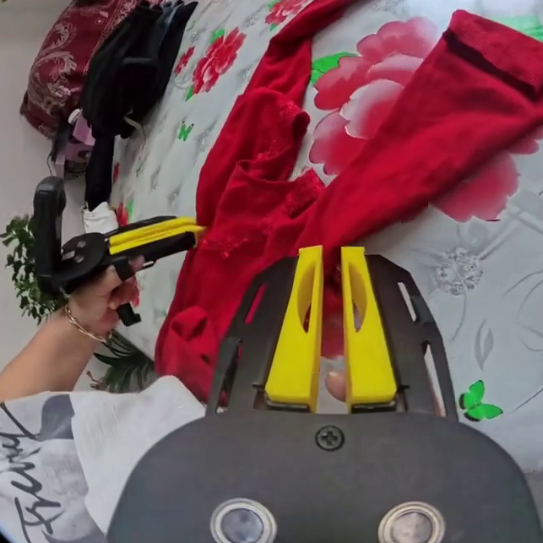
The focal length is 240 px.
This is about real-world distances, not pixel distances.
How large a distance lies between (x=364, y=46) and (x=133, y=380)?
5.519 feet

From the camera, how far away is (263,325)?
0.270 ft

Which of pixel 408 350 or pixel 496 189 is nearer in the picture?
pixel 408 350

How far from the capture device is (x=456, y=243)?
0.439 ft

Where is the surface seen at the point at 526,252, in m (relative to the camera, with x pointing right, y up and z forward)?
(0.170, 0.009, 0.098)

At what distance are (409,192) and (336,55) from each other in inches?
7.03

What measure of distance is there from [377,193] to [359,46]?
0.168m

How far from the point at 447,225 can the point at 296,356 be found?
0.485 ft

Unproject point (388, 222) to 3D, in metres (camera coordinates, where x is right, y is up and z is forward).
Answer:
(0.088, 0.037, 0.163)

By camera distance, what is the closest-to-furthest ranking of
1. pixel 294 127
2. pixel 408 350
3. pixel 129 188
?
pixel 408 350 → pixel 294 127 → pixel 129 188

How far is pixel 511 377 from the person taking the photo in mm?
106

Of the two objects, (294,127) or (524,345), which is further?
(294,127)

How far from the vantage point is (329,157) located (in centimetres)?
19.7

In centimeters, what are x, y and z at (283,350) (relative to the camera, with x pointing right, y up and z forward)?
(0.3, -2.5, 7.4)

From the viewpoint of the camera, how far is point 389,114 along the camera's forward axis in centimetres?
14.5

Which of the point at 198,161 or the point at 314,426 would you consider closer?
the point at 314,426

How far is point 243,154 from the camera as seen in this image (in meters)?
0.251

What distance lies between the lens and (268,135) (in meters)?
0.229

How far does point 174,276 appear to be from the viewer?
42.2 centimetres

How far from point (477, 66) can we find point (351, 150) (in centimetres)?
13.7

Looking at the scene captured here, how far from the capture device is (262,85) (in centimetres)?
23.4

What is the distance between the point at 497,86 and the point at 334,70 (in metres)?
0.158

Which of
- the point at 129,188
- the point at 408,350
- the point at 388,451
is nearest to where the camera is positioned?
the point at 388,451
